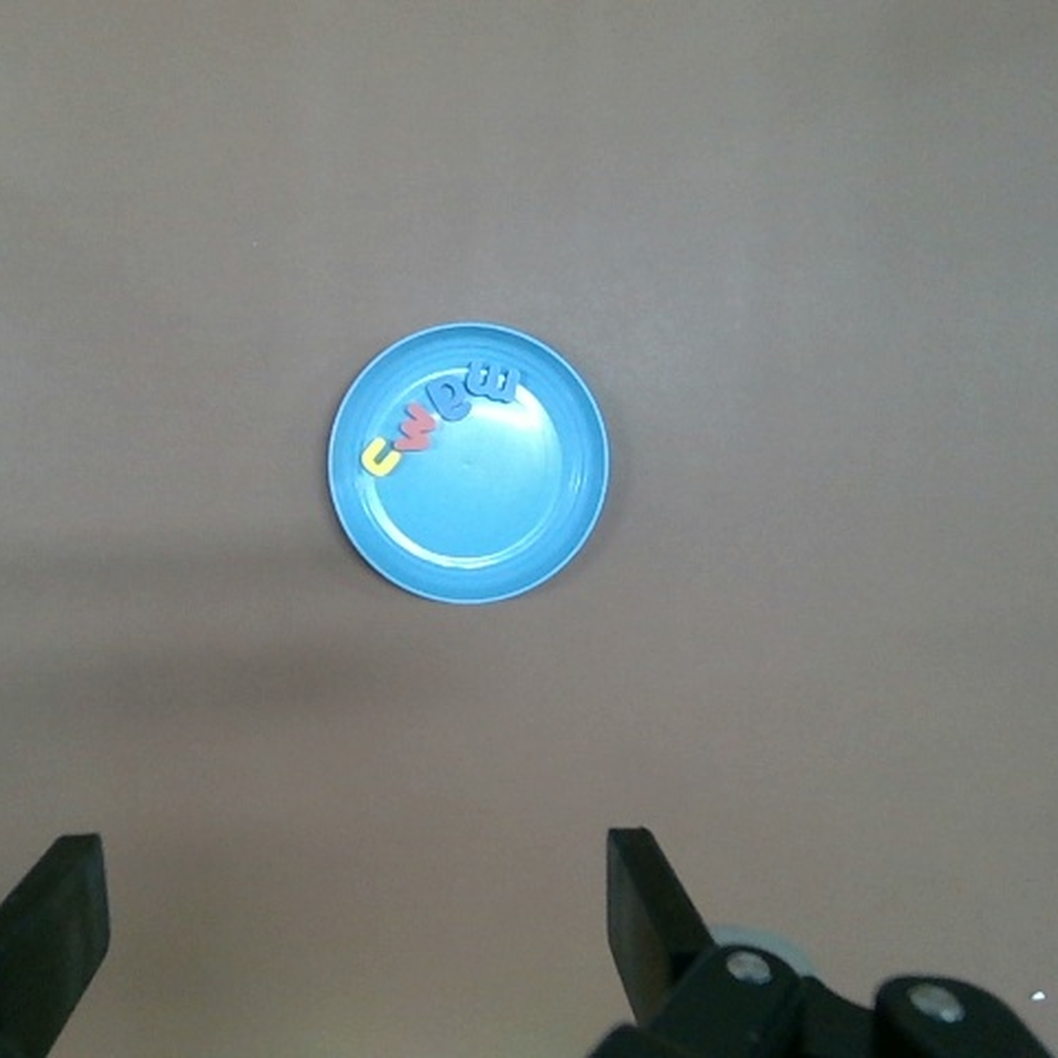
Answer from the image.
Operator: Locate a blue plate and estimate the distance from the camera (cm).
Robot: (466, 466), 62 centimetres
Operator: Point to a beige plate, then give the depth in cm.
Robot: I don't see the beige plate anywhere in the frame.
